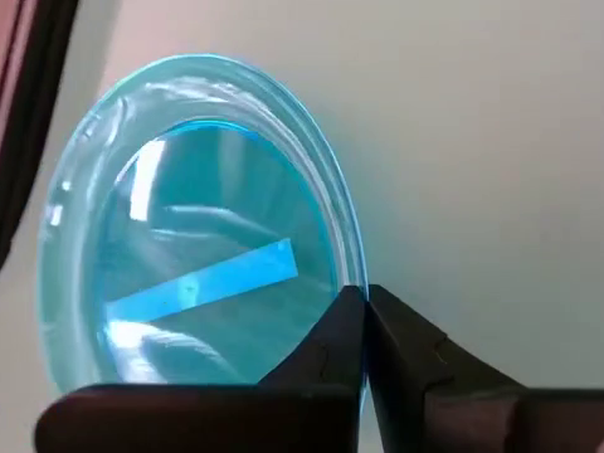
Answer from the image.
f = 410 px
(1) camera to the spot at pixel (540, 376) distance pls
(1) 1.8 inches
(2) 4.3 inches
(3) 2.8 inches
Solution: 2
(2) camera to the spot at pixel (235, 258) distance pls
(1) 2.8 inches
(2) 13.1 inches
(3) 6.1 inches
Solution: 3
(3) quick q: the spot at pixel (595, 218) farther from cam than the spot at pixel (276, 47)?
(1) No
(2) Yes
Solution: 1
